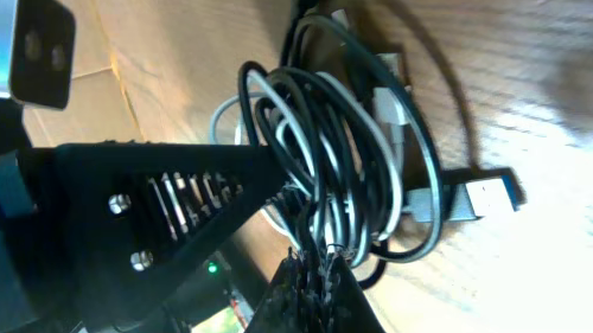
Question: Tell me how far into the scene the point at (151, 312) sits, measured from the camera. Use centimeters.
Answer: 13.4

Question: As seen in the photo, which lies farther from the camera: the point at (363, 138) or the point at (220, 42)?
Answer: point at (220, 42)

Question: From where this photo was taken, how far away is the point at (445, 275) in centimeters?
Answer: 15.9

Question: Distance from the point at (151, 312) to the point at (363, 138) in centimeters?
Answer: 9.6

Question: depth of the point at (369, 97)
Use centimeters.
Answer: 14.1

